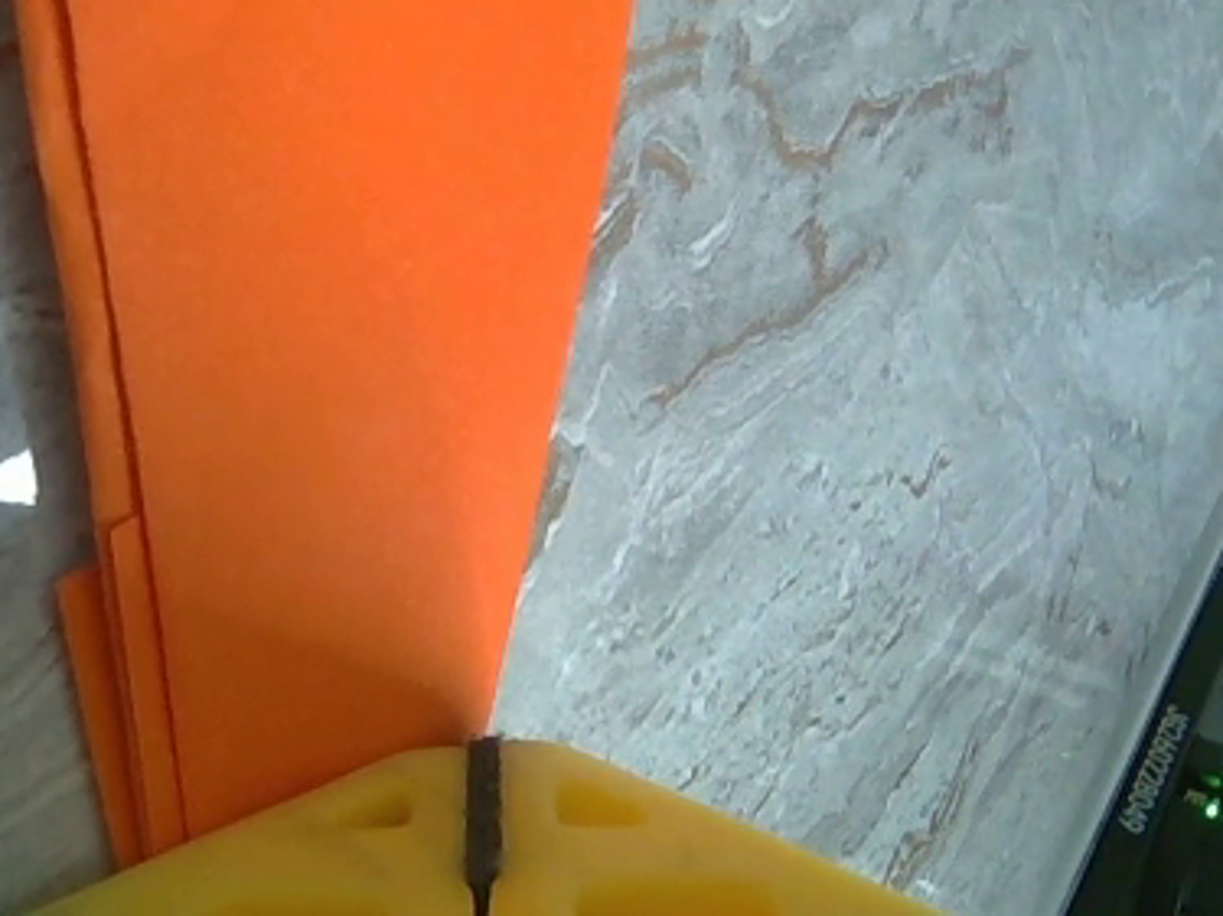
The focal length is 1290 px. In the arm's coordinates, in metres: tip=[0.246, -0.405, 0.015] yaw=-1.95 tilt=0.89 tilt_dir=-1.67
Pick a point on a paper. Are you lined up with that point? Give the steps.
Paper: at (347, 141)
Where the gripper would land if it went straight down: (425, 792)
Error right in the image ~ -0.011 m
Error up in the image ~ 0.049 m
Image right, in the arm's axes = (cos(yaw), sin(yaw)) = (cos(-1.95), sin(-1.95)) = (-0.370, -0.929)
Image up, in the arm's axes = (-sin(yaw), cos(yaw)) = (0.929, -0.370)
Move = error right * image right + error up * image up = -0.011 * (-0.370, -0.929) + 0.049 * (0.929, -0.370) = (0.050, -0.008) m
Target = tip + move = (0.246, -0.405) + (0.050, -0.008) = (0.296, -0.413) m
Distance to move = sqrt(0.050**2 + (-0.008)**2) = 0.051 m
Lined up (within 0.02 m)? 0.051 >= 0.02, so no
